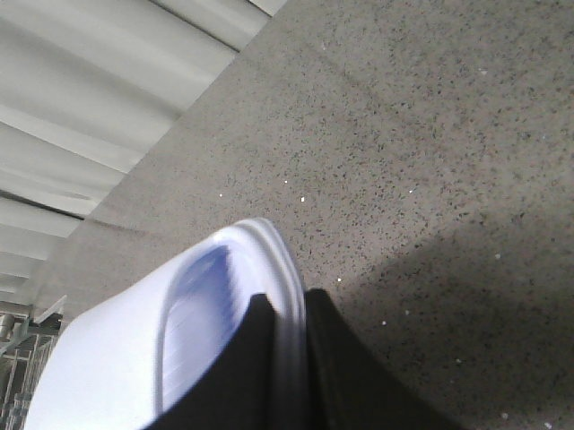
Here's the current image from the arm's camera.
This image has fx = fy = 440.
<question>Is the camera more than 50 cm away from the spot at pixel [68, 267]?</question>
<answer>Yep.</answer>
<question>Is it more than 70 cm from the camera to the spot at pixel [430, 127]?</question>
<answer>Nope.</answer>
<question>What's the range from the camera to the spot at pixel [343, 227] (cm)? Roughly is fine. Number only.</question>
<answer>35</answer>
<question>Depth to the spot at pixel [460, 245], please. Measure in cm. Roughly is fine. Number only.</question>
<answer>27</answer>
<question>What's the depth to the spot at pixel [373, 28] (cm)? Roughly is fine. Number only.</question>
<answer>40</answer>
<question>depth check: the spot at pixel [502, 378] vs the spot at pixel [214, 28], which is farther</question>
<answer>spot at pixel [214, 28]</answer>
